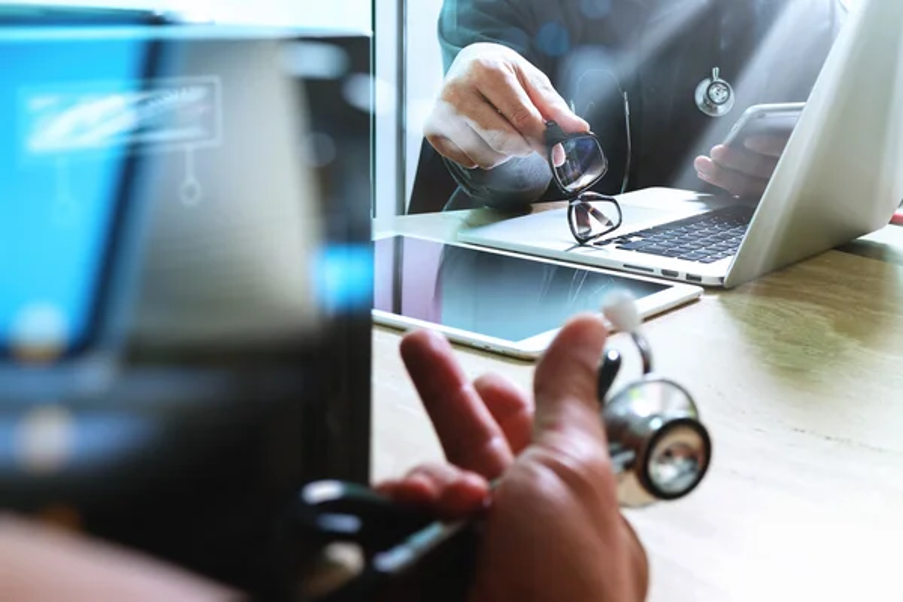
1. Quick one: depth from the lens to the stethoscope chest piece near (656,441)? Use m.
0.659
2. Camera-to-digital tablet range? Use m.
1.018
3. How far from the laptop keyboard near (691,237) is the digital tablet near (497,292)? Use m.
0.247
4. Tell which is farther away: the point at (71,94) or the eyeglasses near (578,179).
eyeglasses near (578,179)
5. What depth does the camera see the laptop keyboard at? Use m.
1.197
